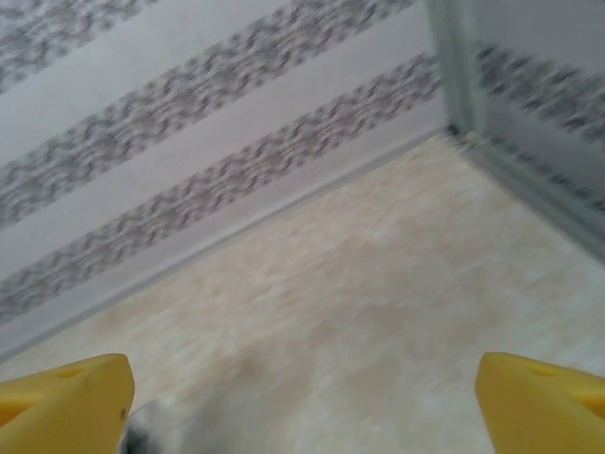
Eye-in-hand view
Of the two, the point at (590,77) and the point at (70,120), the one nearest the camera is the point at (590,77).
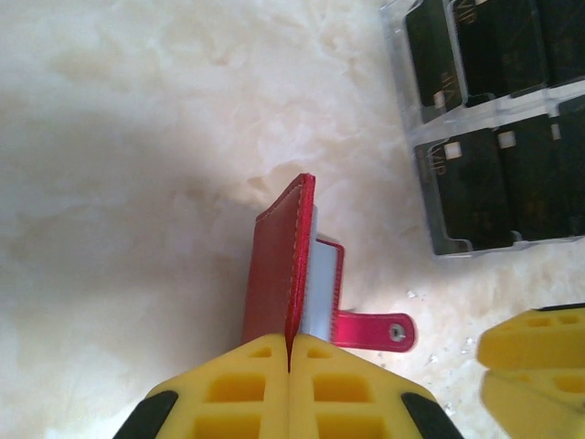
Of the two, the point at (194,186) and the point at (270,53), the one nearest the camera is the point at (194,186).
